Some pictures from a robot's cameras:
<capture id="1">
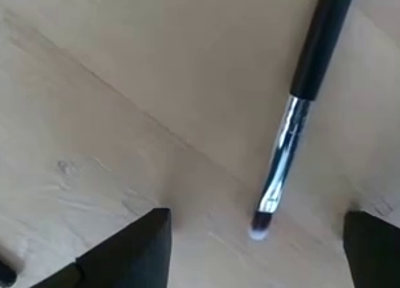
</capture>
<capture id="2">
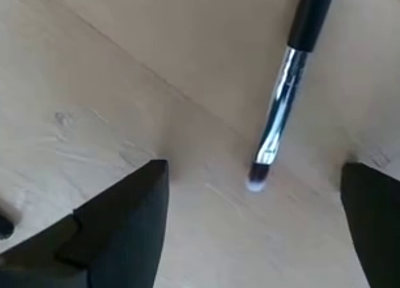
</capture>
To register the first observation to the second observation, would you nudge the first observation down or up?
Up.

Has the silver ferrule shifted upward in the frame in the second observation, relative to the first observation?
Yes.

